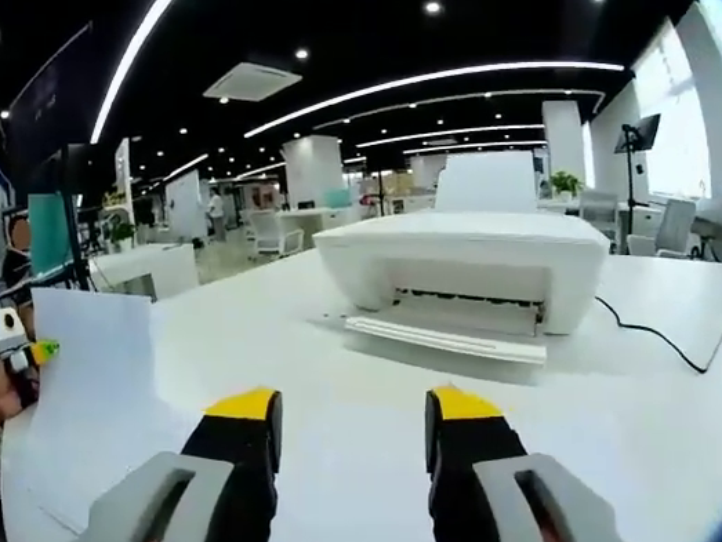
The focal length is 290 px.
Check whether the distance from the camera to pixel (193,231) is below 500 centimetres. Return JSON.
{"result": true}
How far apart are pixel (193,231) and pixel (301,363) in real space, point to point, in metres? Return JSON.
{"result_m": 2.531}
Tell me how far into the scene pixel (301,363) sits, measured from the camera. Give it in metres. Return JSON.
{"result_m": 0.364}
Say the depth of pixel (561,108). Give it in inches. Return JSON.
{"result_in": 146.5}
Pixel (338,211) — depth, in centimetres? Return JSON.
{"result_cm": 376.9}
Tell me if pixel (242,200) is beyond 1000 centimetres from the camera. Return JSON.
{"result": false}
